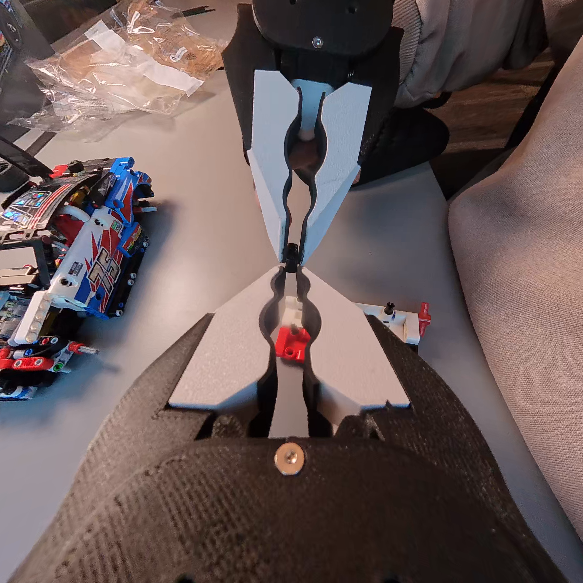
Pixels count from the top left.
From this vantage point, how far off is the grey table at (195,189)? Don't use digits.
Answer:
three hundred five millimetres
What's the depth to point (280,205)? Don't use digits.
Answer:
one hundred thirty-eight millimetres
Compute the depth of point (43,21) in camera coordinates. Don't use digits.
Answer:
six hundred thirty-two millimetres
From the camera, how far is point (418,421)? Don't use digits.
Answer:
sixty-one millimetres
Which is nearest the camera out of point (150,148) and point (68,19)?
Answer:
point (150,148)
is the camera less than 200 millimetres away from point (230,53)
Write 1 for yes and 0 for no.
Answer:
1
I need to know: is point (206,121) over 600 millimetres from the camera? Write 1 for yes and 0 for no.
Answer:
0
